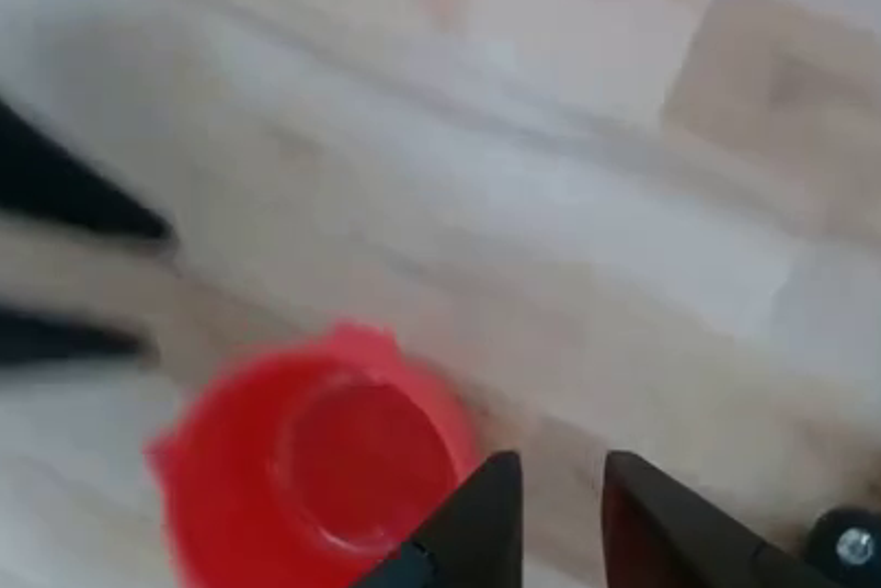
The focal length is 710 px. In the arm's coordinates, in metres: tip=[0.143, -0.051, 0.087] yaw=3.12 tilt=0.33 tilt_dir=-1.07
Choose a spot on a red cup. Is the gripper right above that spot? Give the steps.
Red cup: at (316, 457)
Spot straight below the gripper: (593, 399)
Offset right in the picture ≈ -0.080 m
Offset up in the picture ≈ -0.018 m
Picture right, in the arm's axes = (cos(yaw), sin(yaw)) = (cos(3.12), sin(3.12)) = (-1.000, 0.022)
Picture up, in the arm's axes = (-sin(yaw), cos(yaw)) = (-0.022, -1.000)
Move = offset right × picture right + offset up × picture up = -0.080 × (-1.000, 0.022) + (-0.018) × (-0.022, -1.000) = (0.080, 0.016) m
New position = tip + move = (0.143, -0.051) + (0.080, 0.016) = (0.223, -0.035) m
Length of the move = √(0.080² + 0.016²) = 0.082 m
Lined up (within 0.02 m)? 0.082 ≥ 0.02, so no
